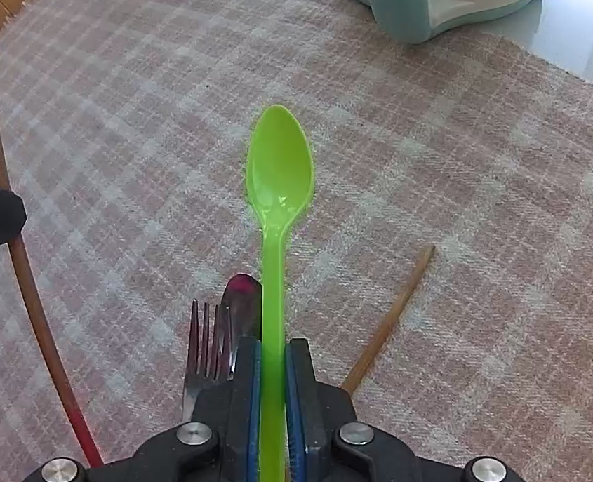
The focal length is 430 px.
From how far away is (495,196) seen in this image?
203mm

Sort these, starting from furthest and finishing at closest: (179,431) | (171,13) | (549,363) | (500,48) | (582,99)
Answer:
(171,13) > (500,48) > (582,99) > (549,363) > (179,431)

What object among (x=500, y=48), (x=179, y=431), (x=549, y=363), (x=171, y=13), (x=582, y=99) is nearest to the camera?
(x=179, y=431)

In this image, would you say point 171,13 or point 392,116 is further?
point 171,13

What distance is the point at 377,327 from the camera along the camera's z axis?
19.5 centimetres

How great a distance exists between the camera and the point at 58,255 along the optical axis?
10.18 inches

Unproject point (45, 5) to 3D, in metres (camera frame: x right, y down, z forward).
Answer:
(-0.322, -0.310, 0.432)

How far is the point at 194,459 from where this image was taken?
0.072 metres

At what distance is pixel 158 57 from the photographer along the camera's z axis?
12.20 inches

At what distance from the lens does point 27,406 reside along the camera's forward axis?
0.725ft

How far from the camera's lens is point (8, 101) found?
358mm

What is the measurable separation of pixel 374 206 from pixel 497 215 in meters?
0.064

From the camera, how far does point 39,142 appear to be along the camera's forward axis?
31.2 cm

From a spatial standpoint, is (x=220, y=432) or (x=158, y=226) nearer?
(x=220, y=432)

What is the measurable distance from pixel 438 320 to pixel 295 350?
0.100 m

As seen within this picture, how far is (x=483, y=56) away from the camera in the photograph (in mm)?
236

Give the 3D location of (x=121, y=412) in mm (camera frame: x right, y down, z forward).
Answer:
(-93, 94, 207)

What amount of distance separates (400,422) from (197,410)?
11.9cm

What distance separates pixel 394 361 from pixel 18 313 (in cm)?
24.3

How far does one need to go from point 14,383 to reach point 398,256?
0.251 metres

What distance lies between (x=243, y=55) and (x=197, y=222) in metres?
0.130

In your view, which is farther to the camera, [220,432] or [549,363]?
[549,363]

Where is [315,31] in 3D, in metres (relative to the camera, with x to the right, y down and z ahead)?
(0.015, -0.146, 0.277)
